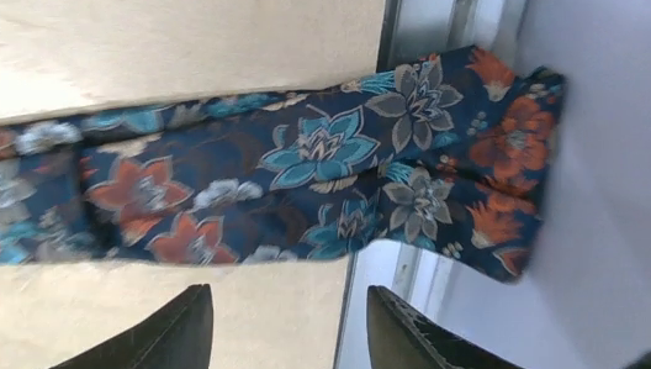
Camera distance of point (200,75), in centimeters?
18.9 cm.
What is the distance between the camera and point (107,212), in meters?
0.211 m.
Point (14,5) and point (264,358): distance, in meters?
0.188 m.
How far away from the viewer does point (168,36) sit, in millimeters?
181 mm.
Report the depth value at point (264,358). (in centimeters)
26.5 cm.
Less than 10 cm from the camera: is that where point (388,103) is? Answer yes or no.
No.
